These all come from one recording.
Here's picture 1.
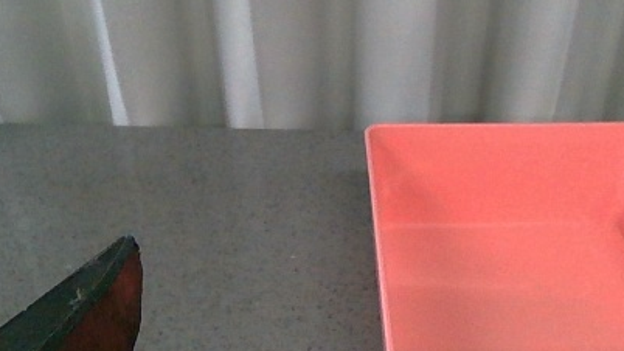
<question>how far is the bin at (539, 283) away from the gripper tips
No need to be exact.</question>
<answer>About 44 cm</answer>
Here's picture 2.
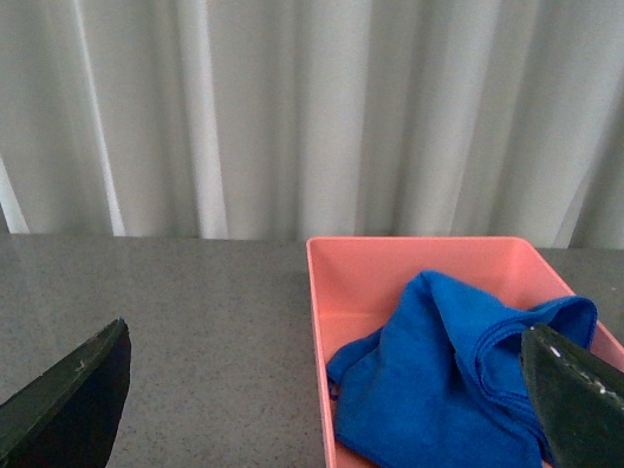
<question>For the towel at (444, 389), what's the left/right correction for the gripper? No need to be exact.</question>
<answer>14 cm to the right</answer>
